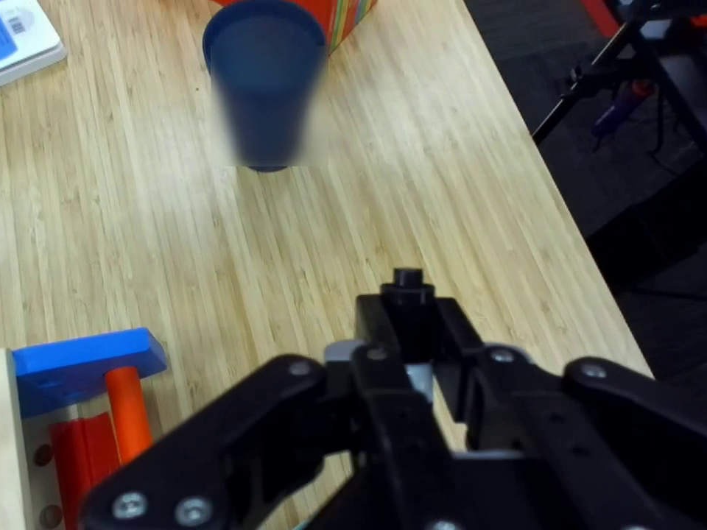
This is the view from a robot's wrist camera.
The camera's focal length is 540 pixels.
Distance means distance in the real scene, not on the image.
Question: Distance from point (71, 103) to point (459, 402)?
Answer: 17.9 inches

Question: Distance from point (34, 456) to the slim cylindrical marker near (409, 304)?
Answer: 12.4 inches

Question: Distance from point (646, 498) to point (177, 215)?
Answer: 16.2 inches

